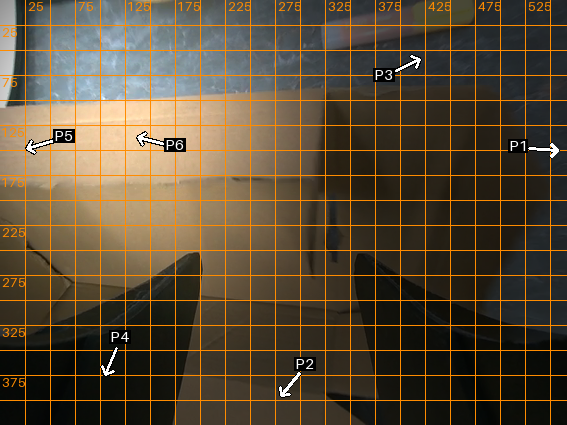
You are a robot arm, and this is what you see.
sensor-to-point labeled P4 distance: 6.9 cm
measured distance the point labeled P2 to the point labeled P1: 26.6 cm
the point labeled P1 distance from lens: 24.8 cm
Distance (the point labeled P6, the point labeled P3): 23.4 cm
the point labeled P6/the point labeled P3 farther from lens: the point labeled P3
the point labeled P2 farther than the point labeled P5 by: 8.3 cm
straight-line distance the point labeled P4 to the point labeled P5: 14.1 cm
